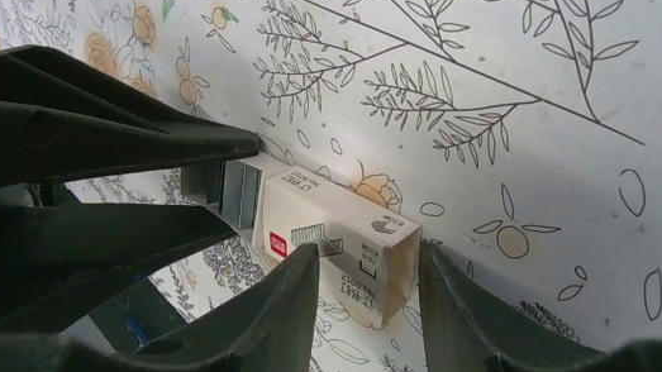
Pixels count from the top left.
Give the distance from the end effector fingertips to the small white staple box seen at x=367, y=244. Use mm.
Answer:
6mm
